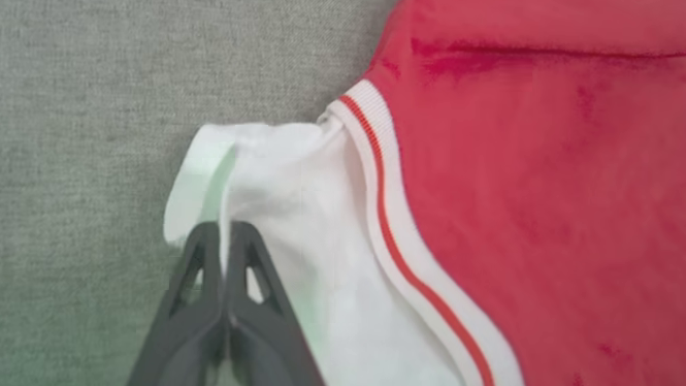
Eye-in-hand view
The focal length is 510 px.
Question: Estimate how far from the lens the point at (607, 207) is. Answer in mm. Just the number.
Answer: 212

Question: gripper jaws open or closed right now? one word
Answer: Closed

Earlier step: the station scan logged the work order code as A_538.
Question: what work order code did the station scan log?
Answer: The scan logged work order code A_538.

Question: Tell me which of point (312, 218) and point (685, 41) sits nearer to the lens.
Answer: point (312, 218)

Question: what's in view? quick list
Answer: red fabric, white cloth, striped ribbed band, grey surface, gripper

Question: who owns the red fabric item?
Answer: Can't tell who owns it from the photo.

Question: Distance of point (158, 104) from the lens, in mm? Just the number.
Answer: 155

